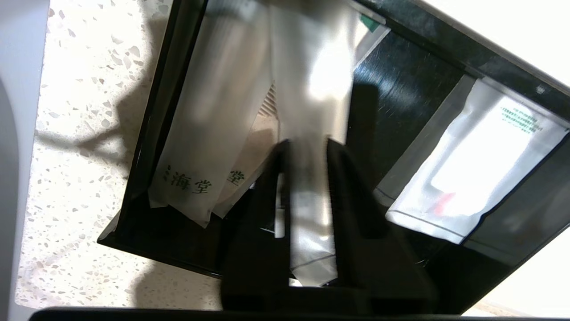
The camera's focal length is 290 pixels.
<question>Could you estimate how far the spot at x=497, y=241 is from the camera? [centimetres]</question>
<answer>17.0 cm, roughly.</answer>
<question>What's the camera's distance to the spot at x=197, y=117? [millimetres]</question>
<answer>It's about 136 mm away.</answer>
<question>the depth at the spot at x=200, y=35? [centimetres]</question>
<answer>The camera is 12.3 cm from the spot at x=200, y=35.</answer>
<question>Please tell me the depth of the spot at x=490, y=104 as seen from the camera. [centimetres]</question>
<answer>Approximately 14.1 cm.</answer>
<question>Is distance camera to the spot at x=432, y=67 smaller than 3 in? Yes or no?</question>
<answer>no</answer>
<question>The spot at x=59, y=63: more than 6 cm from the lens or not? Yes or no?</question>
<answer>yes</answer>
